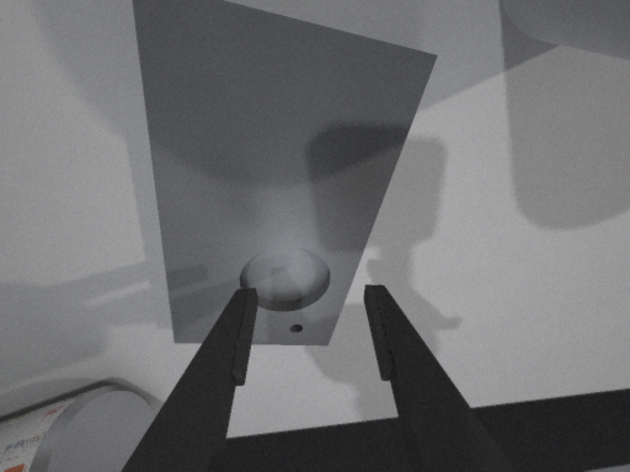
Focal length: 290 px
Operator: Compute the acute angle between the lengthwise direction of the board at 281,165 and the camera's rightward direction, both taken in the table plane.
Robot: ~78°.
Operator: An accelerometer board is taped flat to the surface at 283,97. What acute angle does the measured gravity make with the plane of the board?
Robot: ~90°.
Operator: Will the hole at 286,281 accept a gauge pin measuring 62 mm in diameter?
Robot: No.
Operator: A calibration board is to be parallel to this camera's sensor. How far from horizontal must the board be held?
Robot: ~36°.
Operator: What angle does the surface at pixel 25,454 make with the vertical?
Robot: ~6°.
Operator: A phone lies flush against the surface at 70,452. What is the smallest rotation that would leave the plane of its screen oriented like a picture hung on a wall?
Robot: ~0°.
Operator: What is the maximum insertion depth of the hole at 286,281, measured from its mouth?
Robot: ~6 mm.
